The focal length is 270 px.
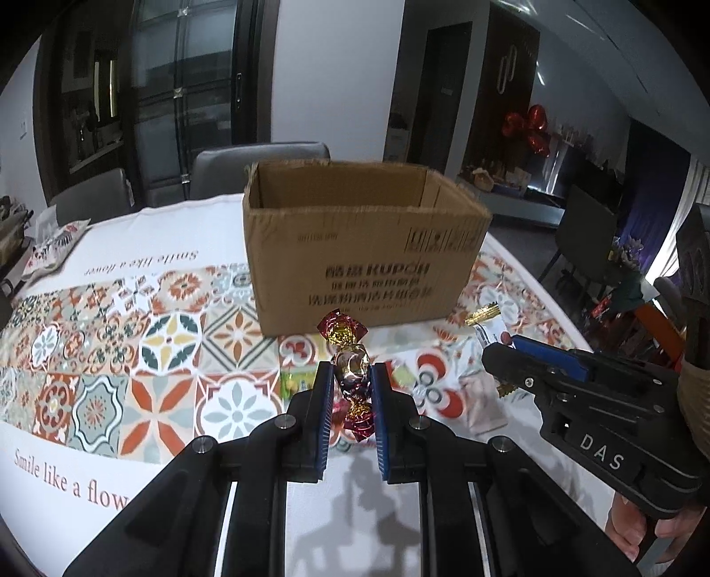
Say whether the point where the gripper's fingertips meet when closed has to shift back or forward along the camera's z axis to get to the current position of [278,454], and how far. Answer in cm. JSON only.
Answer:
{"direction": "back", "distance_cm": 6.1}

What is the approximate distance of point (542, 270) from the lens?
1911 mm

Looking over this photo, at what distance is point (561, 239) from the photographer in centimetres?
123.1

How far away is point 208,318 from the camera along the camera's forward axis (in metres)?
0.301

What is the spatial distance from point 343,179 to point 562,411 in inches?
12.90

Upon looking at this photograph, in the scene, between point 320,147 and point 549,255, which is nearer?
point 320,147

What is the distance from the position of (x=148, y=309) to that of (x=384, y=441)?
36.5cm

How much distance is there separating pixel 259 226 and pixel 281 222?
17 millimetres

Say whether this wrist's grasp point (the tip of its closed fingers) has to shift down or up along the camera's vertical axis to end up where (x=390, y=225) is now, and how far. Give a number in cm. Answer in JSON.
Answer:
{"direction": "up", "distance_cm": 9.8}

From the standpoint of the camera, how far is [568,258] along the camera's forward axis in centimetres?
120.1

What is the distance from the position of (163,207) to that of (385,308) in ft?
1.995

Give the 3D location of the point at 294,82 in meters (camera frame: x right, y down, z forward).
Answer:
(-0.267, -1.018, 0.945)

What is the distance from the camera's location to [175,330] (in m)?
0.281

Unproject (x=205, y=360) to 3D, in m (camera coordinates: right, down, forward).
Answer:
(-0.158, 0.063, 0.259)

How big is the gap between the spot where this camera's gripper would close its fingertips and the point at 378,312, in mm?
170

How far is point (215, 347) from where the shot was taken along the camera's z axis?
0.896 ft

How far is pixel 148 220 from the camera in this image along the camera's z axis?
1.581 ft

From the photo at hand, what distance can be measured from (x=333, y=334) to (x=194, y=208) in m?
0.573

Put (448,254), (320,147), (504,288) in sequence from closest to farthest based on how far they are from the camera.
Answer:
(448,254)
(504,288)
(320,147)

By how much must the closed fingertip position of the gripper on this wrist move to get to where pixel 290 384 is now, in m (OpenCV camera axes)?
(-0.056, 0.041, 0.107)

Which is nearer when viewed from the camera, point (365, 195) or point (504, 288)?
point (365, 195)

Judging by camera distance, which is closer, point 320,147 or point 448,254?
point 448,254

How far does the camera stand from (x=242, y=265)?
1.257 feet

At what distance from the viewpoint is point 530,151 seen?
192.8 centimetres

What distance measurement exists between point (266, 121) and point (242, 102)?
190 mm

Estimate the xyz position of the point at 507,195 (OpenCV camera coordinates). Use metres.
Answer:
(1.425, -0.977, 2.073)

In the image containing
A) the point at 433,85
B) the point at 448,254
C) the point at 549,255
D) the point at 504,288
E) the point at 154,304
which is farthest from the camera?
the point at 433,85
